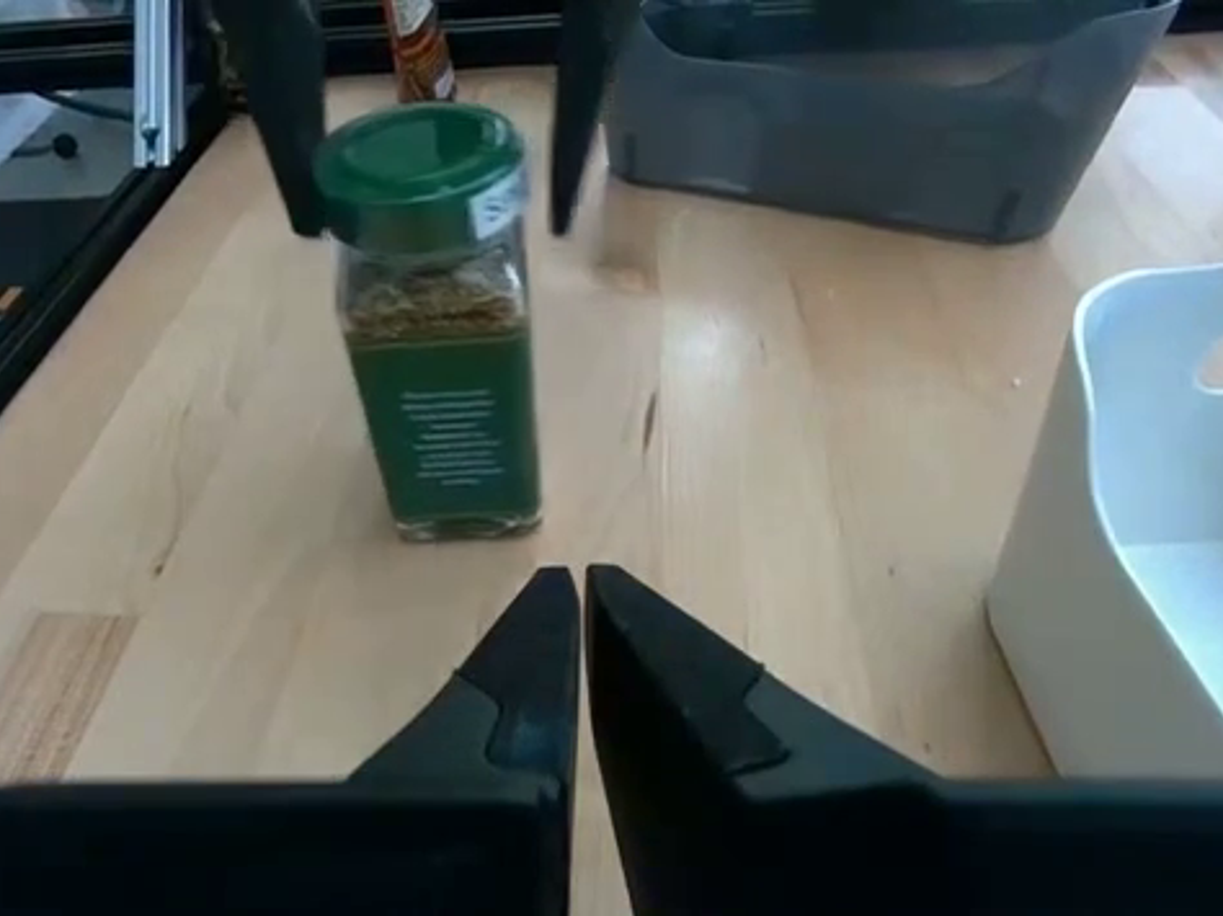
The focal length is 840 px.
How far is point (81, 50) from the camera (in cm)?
51.6
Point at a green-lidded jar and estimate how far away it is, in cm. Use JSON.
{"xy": [424, 181], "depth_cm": 16.4}
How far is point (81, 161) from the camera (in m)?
2.524
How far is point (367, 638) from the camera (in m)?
0.219
